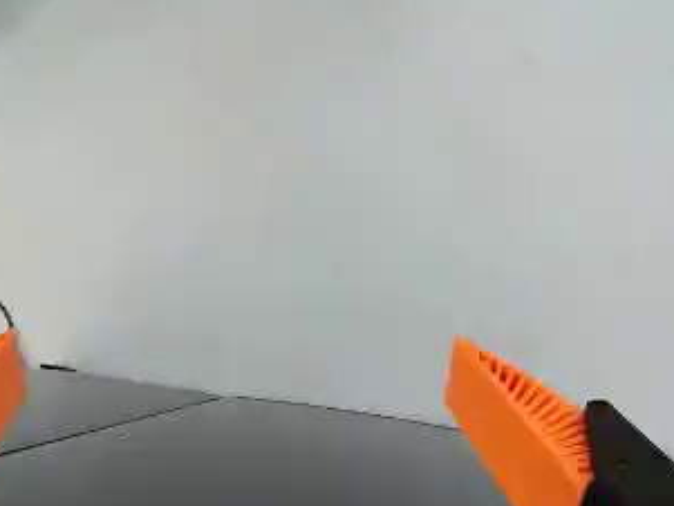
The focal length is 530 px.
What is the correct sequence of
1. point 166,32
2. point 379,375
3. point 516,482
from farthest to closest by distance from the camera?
point 166,32, point 379,375, point 516,482

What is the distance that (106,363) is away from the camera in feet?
3.319

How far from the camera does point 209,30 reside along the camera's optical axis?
3.668 ft

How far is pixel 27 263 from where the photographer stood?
42.22 inches

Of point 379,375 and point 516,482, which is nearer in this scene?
point 516,482

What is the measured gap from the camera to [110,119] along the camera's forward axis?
1.110 metres

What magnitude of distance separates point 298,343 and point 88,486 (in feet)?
2.133

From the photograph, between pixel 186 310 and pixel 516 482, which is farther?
pixel 186 310

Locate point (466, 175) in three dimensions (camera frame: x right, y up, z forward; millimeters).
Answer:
(221, 138, 992)

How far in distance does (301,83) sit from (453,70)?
0.940 feet

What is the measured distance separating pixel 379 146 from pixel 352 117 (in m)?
0.080

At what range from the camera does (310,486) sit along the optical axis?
1.296ft

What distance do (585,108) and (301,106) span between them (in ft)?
1.624

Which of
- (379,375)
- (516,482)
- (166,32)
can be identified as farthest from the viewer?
(166,32)

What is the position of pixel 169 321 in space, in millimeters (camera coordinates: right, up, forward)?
(-329, -134, 1012)

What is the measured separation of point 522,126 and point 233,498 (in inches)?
33.21

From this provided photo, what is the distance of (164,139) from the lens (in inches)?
42.69

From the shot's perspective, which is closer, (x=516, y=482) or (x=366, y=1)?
(x=516, y=482)

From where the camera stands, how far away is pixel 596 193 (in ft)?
3.147

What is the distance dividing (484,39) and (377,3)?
0.722ft

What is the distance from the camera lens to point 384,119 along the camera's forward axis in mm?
1032

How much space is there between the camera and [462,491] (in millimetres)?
436

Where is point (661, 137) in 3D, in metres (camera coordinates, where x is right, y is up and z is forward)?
(0.516, 0.190, 0.963)
